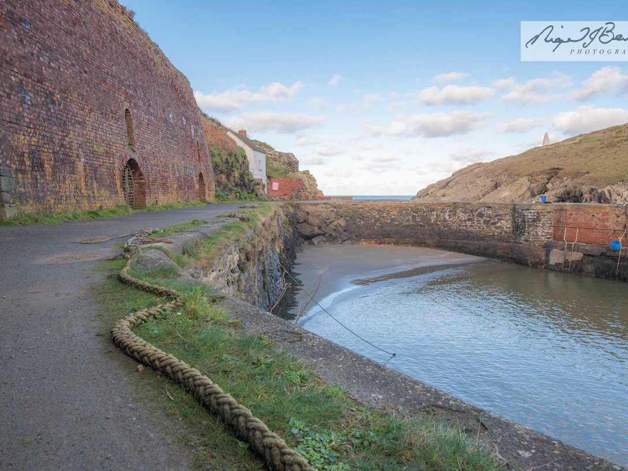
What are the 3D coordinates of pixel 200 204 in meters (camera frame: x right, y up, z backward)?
(-6.10, 1.65, -21.31)

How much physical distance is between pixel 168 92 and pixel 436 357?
61.7 ft

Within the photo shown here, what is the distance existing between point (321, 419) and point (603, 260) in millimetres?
18405

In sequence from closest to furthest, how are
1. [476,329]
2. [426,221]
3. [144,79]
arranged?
[476,329] → [144,79] → [426,221]

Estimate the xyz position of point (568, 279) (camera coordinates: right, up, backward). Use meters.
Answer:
(10.34, -1.79, -15.80)

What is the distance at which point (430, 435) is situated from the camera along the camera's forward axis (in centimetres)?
185

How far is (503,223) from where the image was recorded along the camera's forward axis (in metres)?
20.2

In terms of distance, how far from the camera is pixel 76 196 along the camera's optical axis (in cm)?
1107

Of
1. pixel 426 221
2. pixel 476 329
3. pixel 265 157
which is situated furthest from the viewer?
pixel 265 157

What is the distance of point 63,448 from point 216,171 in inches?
1146

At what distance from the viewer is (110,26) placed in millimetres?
14208

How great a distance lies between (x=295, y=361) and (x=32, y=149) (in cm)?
974

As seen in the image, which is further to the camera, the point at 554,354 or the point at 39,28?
the point at 39,28

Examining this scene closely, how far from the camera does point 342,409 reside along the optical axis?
2.11m

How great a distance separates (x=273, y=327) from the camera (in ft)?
11.0

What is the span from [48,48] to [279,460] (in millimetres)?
12318

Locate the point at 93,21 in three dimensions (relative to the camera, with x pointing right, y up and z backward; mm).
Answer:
(-7111, 6903, -12908)

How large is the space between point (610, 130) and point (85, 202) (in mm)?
40699

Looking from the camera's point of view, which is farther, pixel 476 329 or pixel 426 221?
pixel 426 221

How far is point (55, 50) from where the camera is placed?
416 inches

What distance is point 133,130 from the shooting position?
15350 millimetres

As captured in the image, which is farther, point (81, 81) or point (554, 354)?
point (81, 81)

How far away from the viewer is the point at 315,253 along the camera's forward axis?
1983 centimetres
